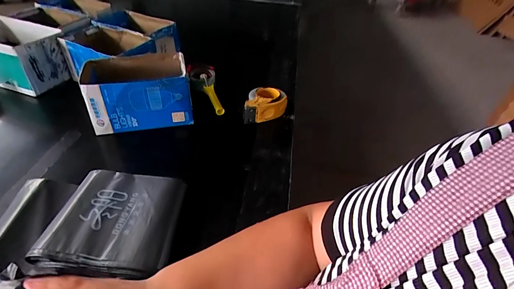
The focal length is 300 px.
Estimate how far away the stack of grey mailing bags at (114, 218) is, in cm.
60.9
